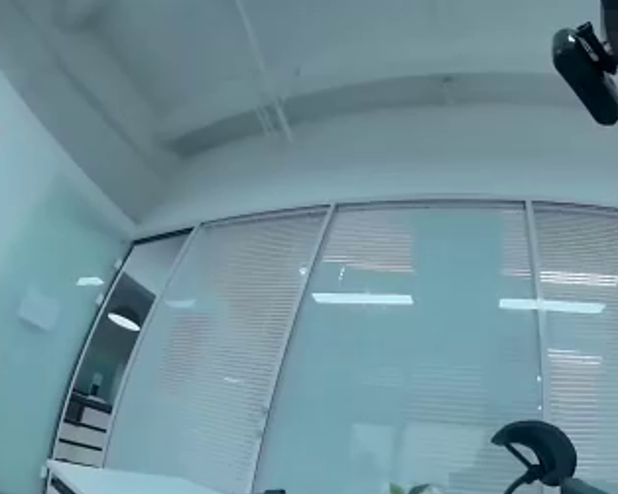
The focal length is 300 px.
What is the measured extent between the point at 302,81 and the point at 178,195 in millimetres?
1297

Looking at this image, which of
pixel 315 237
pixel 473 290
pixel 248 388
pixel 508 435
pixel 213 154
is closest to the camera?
pixel 508 435

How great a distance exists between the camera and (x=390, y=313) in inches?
44.42

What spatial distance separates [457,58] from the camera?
164.5 cm

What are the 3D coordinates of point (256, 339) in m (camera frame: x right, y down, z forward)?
(-0.247, 0.401, 1.345)

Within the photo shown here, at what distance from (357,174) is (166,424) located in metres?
1.633

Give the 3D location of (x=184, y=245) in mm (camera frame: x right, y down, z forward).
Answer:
(-827, -34, 2090)

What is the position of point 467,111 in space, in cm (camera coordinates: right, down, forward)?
(101.6, -101.9, 190.1)

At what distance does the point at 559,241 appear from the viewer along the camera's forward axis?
1.005 metres

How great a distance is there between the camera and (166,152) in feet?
10.149

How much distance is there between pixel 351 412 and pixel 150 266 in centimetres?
208.6

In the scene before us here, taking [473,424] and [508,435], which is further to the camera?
[473,424]

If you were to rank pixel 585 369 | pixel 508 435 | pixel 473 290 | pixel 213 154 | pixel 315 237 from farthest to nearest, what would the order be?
pixel 213 154 → pixel 315 237 → pixel 473 290 → pixel 585 369 → pixel 508 435

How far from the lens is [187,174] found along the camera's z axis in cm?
283.7

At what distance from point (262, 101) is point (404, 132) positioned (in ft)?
3.540

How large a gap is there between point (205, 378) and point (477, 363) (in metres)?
1.187

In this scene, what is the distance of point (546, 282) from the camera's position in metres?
0.910

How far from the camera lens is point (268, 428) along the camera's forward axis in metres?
1.050

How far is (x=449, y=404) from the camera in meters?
0.798

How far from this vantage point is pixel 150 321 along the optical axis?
176.8 centimetres

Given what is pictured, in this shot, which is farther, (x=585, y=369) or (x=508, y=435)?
(x=585, y=369)

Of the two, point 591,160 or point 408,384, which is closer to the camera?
point 408,384

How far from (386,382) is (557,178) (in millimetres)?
1371
